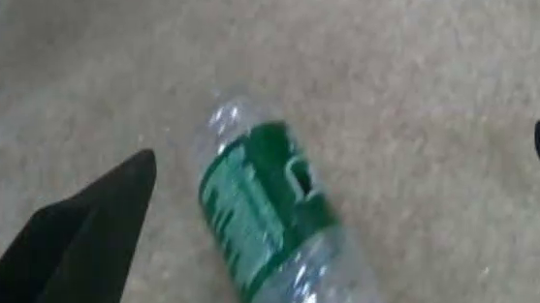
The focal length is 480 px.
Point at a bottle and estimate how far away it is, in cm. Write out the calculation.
Position in the image: (301, 276)
Opposite edges: (243, 302), (361, 253)
Size in pixels = √((361 - 243)² + (302 - 253)²) = 128 px
Physical size ≈ 5.8 cm
Distance from the camera = focal length × physical size / size in pixels = 480 × 5.8 / 128 = 21.8 cm
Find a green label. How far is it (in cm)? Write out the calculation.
Position in the image: (262, 198)
Opposite edges: (214, 236), (318, 184)
Size in pixels = √((318 - 214)² + (236 - 184)²) = 116 px
Physical size ≈ 5.3 cm
Distance from the camera = focal length × physical size / size in pixels = 480 × 5.3 / 116 = 21.9 cm
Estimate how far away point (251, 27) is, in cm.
37.0
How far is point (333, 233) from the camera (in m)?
0.22
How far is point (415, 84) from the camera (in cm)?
34.6
